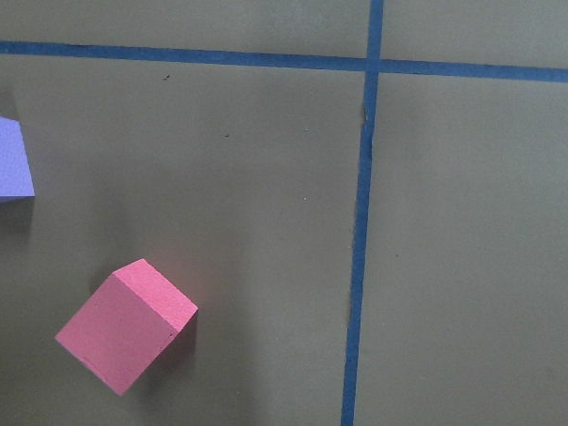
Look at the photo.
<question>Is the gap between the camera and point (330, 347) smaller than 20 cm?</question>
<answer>no</answer>
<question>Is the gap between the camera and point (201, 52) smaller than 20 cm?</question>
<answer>no</answer>
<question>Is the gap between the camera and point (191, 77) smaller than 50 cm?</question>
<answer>yes</answer>
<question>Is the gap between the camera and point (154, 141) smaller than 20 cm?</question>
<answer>no</answer>
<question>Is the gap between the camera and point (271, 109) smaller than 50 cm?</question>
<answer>yes</answer>
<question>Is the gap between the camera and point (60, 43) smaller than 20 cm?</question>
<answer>no</answer>
